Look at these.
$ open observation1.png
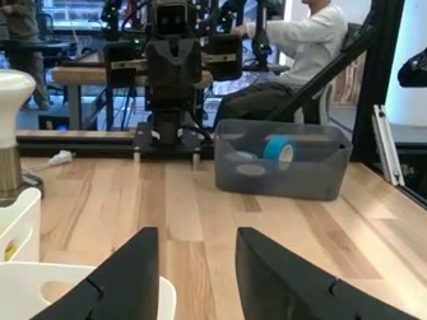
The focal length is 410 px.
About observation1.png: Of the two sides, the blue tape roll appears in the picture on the right.
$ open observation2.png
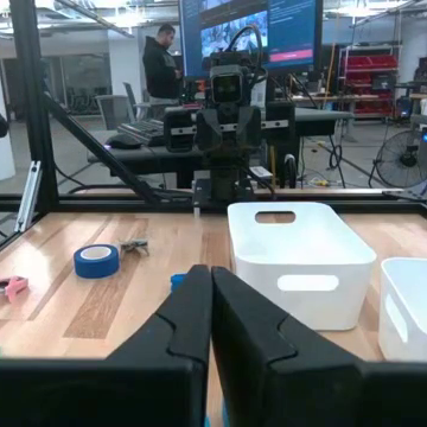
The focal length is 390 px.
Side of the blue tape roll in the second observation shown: left.
